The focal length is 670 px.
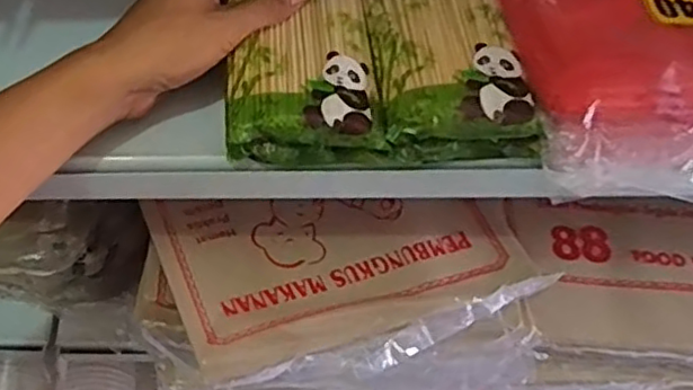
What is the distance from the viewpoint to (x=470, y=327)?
521 mm

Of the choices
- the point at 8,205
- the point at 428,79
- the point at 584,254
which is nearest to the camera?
the point at 8,205

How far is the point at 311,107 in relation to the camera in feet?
1.263

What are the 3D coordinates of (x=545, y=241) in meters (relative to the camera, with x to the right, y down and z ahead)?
(0.164, 0.044, 0.638)

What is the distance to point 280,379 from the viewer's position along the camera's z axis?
18.36 inches

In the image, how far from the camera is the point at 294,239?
0.546m

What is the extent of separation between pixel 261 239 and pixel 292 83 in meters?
0.182

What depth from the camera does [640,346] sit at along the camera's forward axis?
1.939ft

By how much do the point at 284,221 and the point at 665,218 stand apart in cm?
34.1

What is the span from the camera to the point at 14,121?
32.5 cm

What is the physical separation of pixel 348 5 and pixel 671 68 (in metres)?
0.176

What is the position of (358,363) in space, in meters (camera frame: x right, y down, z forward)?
(0.006, 0.121, 0.484)

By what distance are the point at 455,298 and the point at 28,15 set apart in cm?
37.7

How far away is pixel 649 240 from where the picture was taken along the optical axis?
25.71 inches

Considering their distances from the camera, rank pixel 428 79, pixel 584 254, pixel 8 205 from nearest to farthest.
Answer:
pixel 8 205 → pixel 428 79 → pixel 584 254

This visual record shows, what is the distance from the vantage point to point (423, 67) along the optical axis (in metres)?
0.411

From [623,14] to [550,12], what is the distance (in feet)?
0.132

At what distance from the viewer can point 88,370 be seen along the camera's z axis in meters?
0.689

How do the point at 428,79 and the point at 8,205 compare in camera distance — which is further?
the point at 428,79

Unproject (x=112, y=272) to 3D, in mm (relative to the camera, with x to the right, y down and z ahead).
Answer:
(-238, 78, 646)

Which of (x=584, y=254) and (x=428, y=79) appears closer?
(x=428, y=79)

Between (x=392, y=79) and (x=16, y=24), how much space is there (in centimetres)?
26.7

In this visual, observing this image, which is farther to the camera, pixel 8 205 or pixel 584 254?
pixel 584 254
